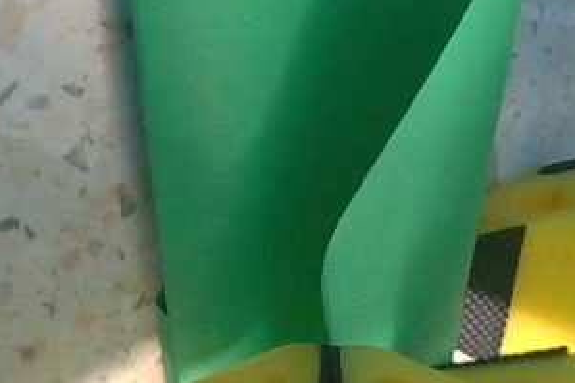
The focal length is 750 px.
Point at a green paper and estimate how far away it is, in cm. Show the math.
Location: (324, 0)
Opposite edges: (144, 100), (509, 61)
Apparent size = sqrt((509 - 144)**2 + (100 - 61)**2) = 367 px
Actual size ~ 5.0 cm
Depth = focal length * actual size / apparent size = 750 * 5.0 / 367 = 10.2 cm
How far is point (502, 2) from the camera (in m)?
0.100
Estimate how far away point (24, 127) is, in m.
0.081
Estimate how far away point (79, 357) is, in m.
0.092
